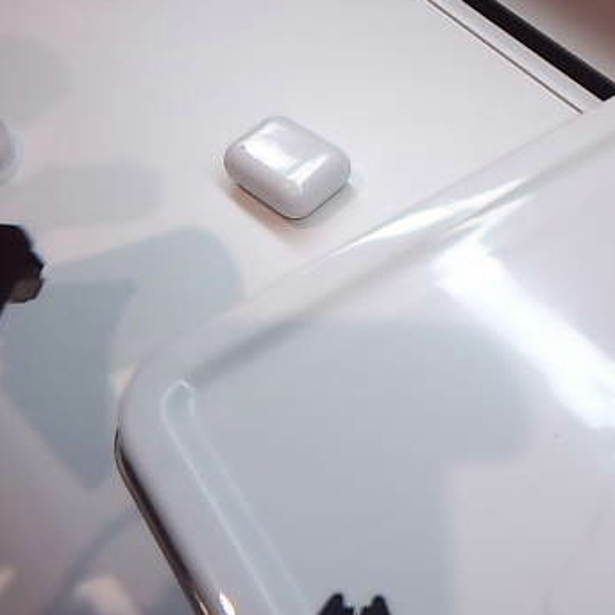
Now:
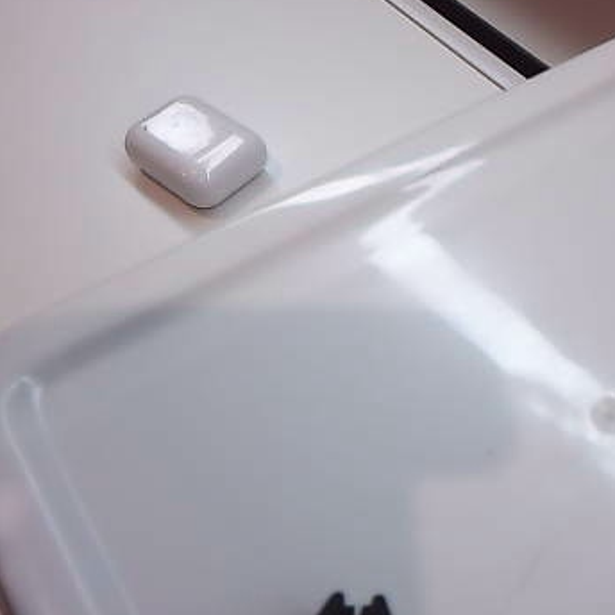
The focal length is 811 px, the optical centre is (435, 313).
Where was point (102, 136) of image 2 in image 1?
[202, 154]
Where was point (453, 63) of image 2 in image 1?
[519, 78]
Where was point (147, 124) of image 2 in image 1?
[244, 143]
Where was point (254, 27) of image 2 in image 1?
[334, 49]
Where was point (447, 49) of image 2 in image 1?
[514, 65]
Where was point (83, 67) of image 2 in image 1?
[181, 90]
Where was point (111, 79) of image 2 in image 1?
[207, 101]
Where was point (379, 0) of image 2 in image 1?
[449, 20]
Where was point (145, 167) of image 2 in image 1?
[243, 182]
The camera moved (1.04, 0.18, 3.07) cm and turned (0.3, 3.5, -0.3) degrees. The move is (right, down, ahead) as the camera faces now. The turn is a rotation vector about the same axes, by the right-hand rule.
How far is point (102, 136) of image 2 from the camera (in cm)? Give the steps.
Match in image 1: (202, 154)
Lens distortion: small
Without the rotation = (202, 154) rotated by (-0.3, -3.5, 0.3) degrees = (148, 154)
Parallax in x = 148 − 102 = 46 px
Pixels from centre = 148 − 435 = -287 px
Depth = (focal length × move right − pixels from centre × move ahead) ÷ parallax = (811 × 1.04 − (-287) × 3.07) ÷ 46 = (843.44 − (-881.09)) ÷ 46 = 1724.53 ÷ 46 = 37.5 cm
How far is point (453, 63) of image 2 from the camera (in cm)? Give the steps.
Match in image 1: (519, 78)
Lens distortion: small
Without the rotation = (519, 78) rotated by (-0.3, -3.5, 0.3) degrees = (470, 84)
Parallax in y = 84 − 63 = 21 px
Pixels from centre = 84 − 313 = -229 px
Depth = (focal length × move down − pixels from centre × move ahead) ÷ parallax = (811 × 0.18 − (-229) × 3.07) ÷ 21 = (145.98 − (-703.03)) ÷ 21 = 849.01 ÷ 21 = 40.4 cm
